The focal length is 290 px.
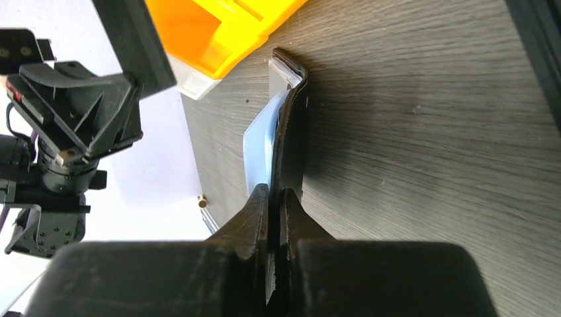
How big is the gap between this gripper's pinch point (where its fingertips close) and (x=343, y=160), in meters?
0.06

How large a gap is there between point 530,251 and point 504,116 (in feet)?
0.17

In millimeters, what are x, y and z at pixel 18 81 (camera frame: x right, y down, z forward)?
(-236, -70, 254)

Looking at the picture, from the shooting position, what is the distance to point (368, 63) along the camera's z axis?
0.15 metres

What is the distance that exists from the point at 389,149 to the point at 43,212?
36.1 centimetres

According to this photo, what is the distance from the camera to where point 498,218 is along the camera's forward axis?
0.11 meters

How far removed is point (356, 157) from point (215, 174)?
413mm

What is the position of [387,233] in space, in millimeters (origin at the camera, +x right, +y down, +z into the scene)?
(63, 44, 170)

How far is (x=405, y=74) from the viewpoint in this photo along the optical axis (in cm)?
13.2

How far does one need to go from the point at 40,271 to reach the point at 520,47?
0.48 m

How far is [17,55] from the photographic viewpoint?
276mm

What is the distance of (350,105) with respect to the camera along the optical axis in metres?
0.17

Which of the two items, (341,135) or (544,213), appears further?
(341,135)

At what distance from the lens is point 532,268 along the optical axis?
104 mm

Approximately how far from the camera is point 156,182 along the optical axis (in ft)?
2.49

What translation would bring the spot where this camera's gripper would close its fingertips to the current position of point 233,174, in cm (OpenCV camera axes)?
(-7.2, 0.5, 29.1)

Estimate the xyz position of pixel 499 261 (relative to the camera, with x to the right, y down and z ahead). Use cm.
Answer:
(8.8, 4.1, 11.4)

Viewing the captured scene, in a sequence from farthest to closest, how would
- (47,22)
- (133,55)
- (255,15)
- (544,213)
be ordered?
1. (47,22)
2. (133,55)
3. (255,15)
4. (544,213)

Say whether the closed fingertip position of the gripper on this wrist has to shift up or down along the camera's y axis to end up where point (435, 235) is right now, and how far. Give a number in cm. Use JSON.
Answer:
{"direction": "down", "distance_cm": 2.0}

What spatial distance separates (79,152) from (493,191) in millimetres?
301

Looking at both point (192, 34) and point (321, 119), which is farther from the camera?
point (192, 34)

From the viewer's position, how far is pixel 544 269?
101 mm

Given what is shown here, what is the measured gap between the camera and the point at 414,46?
0.405ft

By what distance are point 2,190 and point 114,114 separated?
169 mm

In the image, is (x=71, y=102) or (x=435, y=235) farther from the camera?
(x=71, y=102)

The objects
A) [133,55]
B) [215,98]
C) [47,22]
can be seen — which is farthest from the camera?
[47,22]

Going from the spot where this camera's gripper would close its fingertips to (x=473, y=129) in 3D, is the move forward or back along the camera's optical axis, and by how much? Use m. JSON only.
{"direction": "back", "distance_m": 0.039}
